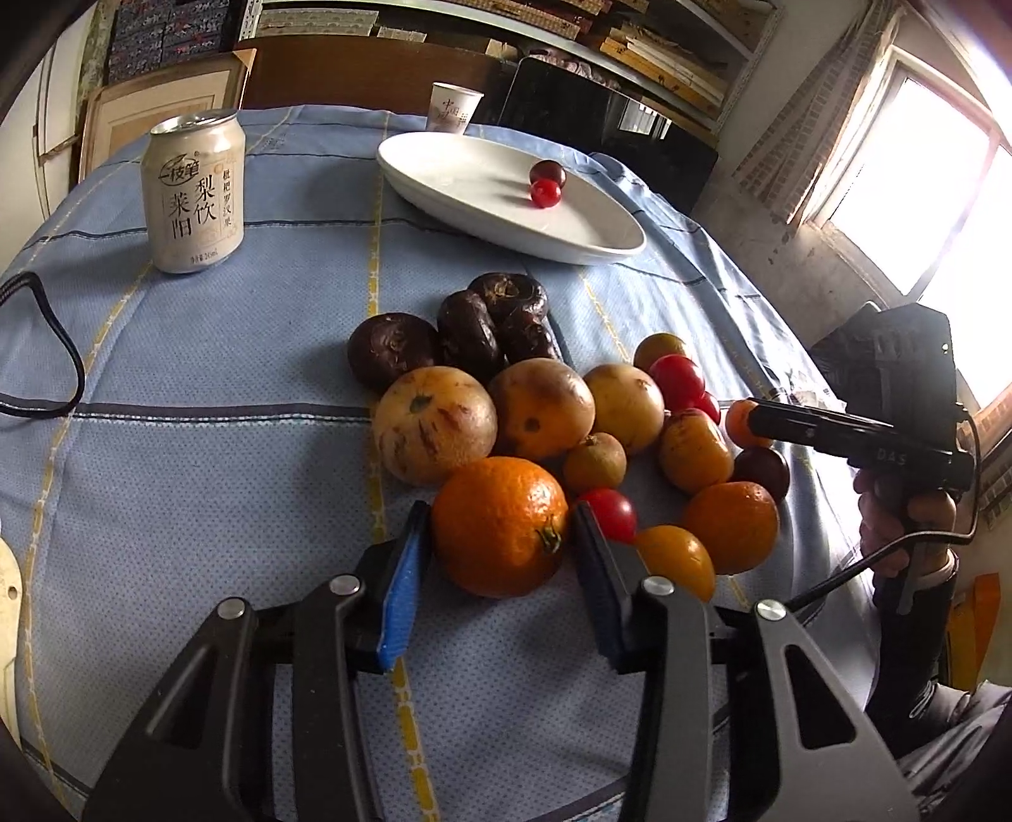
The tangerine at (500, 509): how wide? roughly 38 millimeters
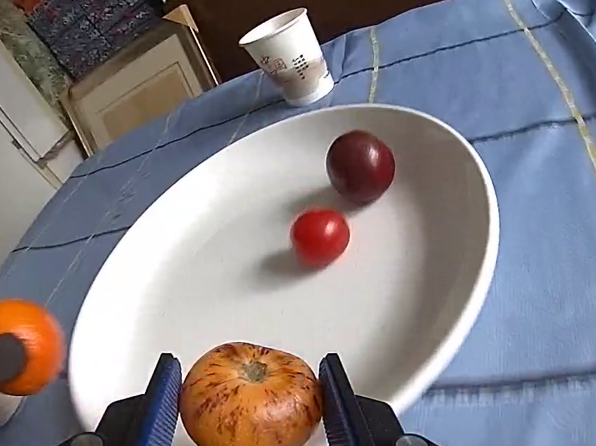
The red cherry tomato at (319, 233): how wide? roughly 30 millimeters
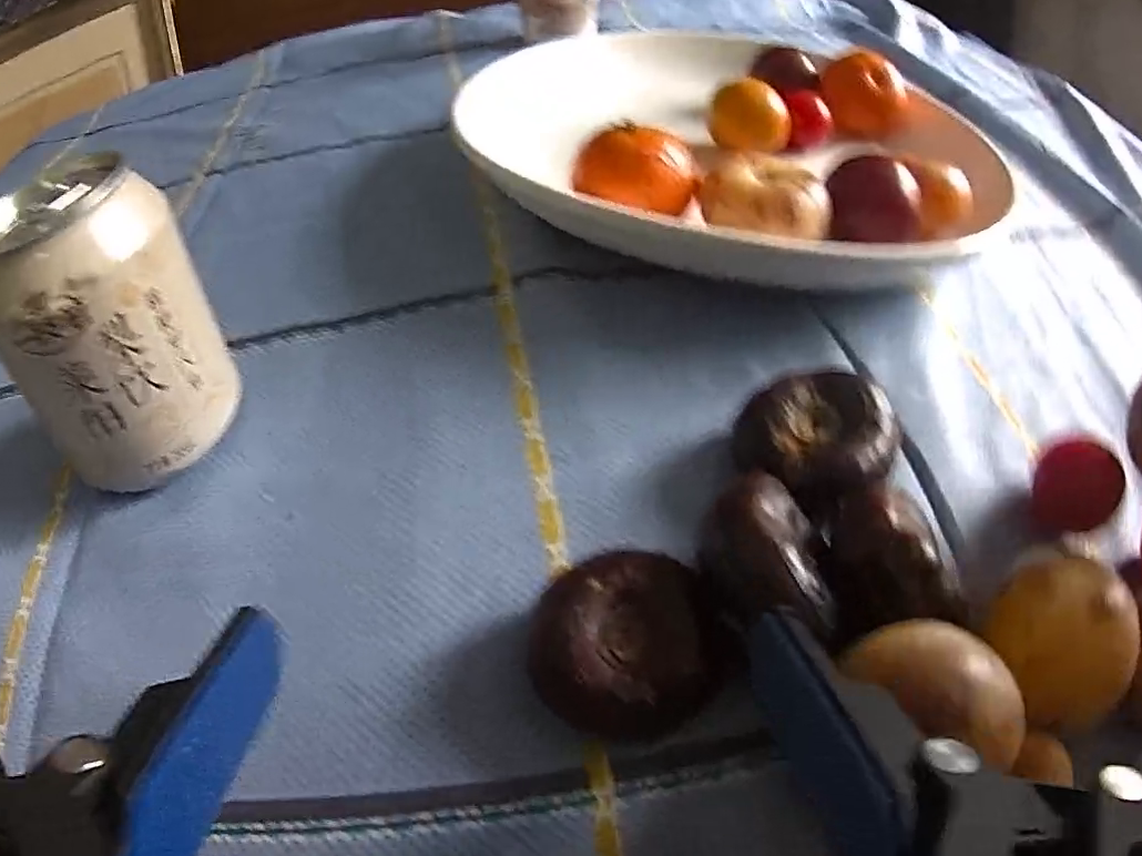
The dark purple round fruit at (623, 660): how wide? roughly 38 millimeters
